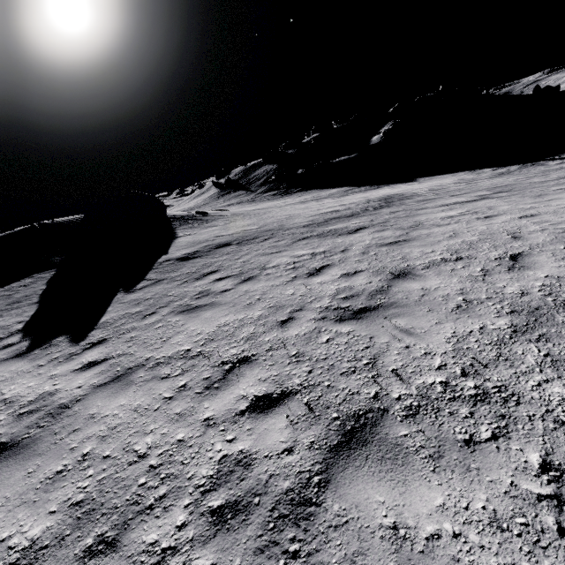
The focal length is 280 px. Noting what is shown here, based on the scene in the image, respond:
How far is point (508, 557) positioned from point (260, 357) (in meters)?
3.28

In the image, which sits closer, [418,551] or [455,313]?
[418,551]

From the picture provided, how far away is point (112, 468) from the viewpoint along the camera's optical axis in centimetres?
316

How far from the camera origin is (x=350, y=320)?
16.1 feet

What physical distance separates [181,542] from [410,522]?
1.82m

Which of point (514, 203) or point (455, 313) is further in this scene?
point (514, 203)

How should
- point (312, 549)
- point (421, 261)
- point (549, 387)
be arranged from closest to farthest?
point (312, 549) → point (549, 387) → point (421, 261)

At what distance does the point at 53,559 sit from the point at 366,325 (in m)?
4.36

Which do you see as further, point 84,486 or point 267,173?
point 267,173

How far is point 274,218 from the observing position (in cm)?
1933

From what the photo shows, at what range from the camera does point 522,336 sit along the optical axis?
360cm

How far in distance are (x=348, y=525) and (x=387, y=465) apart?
60 centimetres

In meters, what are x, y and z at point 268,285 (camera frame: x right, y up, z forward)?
(-0.36, -0.08, 7.36)

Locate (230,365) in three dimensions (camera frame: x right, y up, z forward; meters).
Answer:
(-0.82, -1.31, 4.48)

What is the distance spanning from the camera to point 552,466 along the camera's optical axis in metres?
2.22

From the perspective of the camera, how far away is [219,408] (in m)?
3.65

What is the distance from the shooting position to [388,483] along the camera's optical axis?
7.79 feet

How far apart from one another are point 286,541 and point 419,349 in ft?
8.84

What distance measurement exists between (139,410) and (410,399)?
3552mm

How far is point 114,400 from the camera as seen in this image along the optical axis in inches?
170

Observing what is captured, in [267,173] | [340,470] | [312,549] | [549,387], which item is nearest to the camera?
[312,549]

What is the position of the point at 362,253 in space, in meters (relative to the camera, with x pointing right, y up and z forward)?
(2.27, 0.81, 8.02)

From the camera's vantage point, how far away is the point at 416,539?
2.00m
